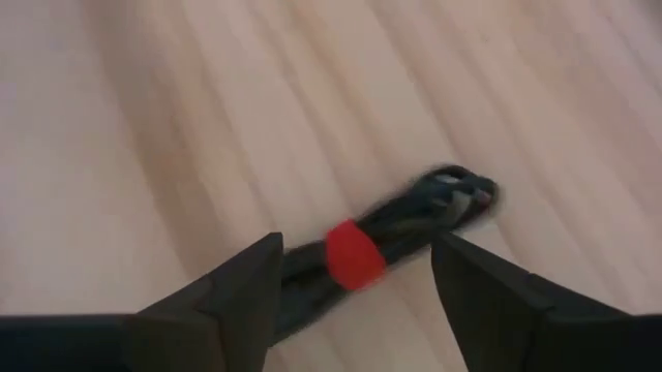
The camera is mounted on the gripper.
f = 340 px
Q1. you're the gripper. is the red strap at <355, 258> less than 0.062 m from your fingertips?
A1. yes

